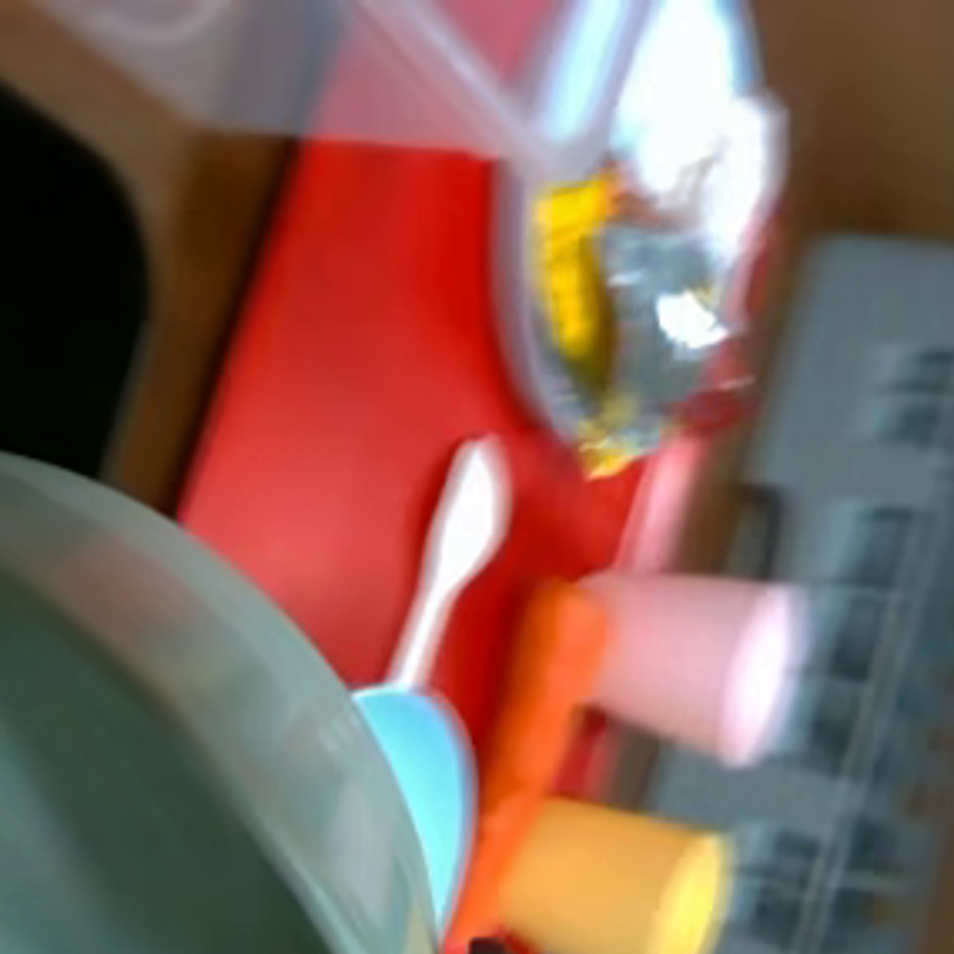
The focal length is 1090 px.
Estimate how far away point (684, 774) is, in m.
0.610
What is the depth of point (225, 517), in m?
0.285
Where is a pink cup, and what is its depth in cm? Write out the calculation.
Location: (701, 671)
Endpoints: (689, 746), (696, 575)
Span in pixels = sqrt((696 - 689)**2 + (746 - 575)**2) = 171 px
True span ~ 6.8 cm
Depth = focal length * true span / span in pixels = 1090 * 6.8 / 171 = 43.3 cm
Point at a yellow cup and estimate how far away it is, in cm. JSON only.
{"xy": [620, 875], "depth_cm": 41.8}
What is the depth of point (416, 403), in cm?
34.4
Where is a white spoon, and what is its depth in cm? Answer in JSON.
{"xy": [480, 487], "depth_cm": 36.9}
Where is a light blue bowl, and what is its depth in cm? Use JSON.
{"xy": [413, 721], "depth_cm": 32.3}
